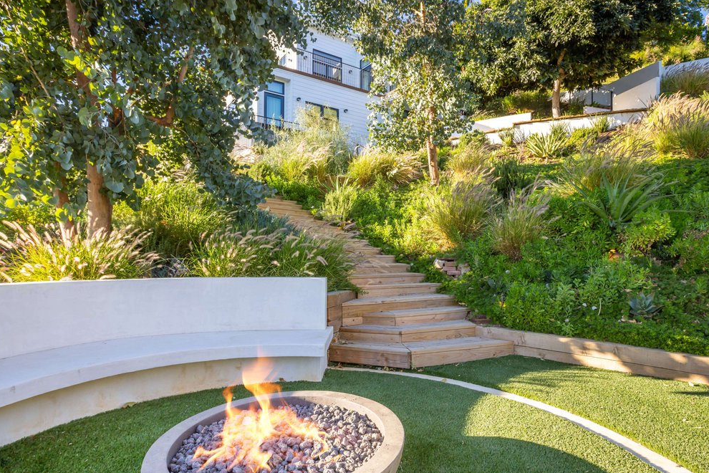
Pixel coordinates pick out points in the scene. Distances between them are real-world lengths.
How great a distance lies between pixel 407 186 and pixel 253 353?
6620mm

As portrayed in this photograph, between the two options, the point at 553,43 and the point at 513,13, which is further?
the point at 553,43

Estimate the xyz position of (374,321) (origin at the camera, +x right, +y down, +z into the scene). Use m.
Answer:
(0.27, 1.05, 4.72)

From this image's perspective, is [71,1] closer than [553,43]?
Yes

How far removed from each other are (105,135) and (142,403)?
6.90ft

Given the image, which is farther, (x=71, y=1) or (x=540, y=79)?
(x=540, y=79)

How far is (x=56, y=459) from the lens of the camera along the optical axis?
2.27 metres

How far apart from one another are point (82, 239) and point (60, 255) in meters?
0.34

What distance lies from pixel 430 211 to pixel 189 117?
4.12 m

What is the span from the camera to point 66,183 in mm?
3297

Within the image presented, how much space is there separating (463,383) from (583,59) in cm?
1241

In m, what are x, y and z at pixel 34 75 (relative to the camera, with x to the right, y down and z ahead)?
(-2.64, -1.32, 3.37)

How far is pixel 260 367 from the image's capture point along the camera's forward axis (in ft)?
11.3

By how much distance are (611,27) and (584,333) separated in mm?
11049

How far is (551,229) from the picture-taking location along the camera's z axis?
5.30 m

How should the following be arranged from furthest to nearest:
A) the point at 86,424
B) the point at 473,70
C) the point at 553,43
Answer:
the point at 553,43, the point at 473,70, the point at 86,424

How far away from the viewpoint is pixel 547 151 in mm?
9083

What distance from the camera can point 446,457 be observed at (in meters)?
2.22

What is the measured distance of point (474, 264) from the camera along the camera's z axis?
5.38m

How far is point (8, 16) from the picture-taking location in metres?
3.27

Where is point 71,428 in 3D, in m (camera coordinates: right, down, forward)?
(-1.87, 1.28, 2.61)

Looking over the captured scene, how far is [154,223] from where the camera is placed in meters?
4.39

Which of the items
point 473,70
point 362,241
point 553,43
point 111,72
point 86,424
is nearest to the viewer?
point 86,424
